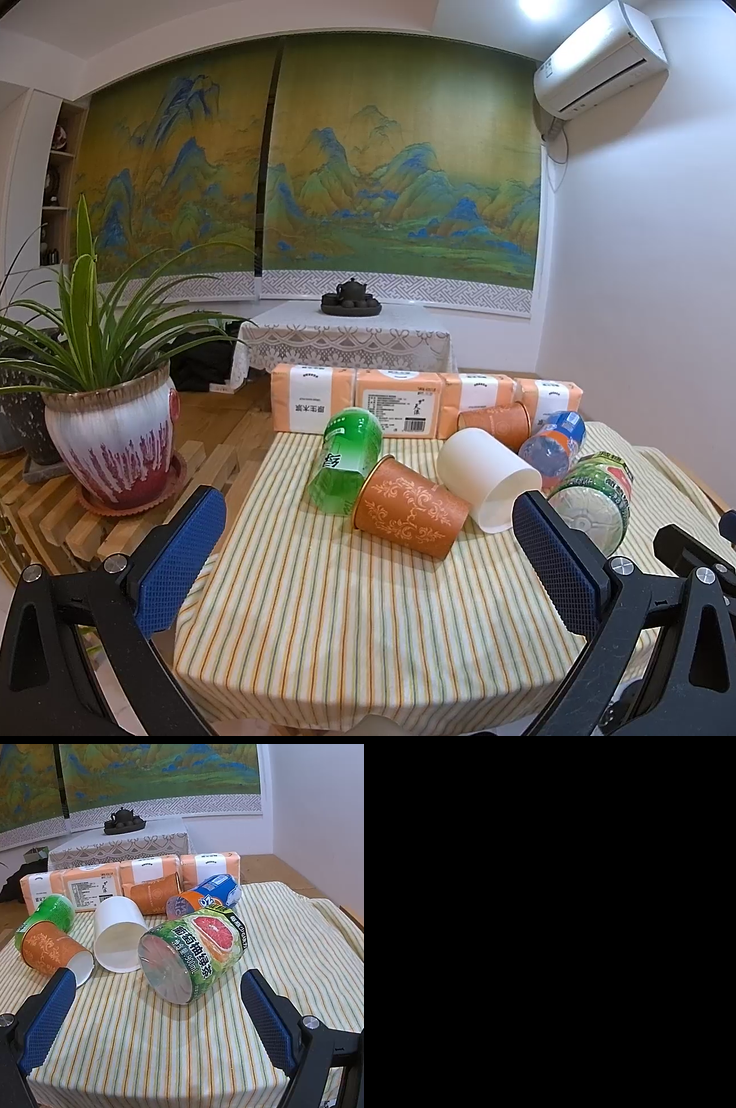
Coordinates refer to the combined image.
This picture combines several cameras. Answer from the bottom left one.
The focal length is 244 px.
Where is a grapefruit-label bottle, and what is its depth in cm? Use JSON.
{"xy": [193, 953], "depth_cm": 21.4}
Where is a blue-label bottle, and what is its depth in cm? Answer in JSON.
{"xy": [206, 895], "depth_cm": 35.8}
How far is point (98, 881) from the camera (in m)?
0.458
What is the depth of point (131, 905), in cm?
33.8
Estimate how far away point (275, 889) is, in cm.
46.2
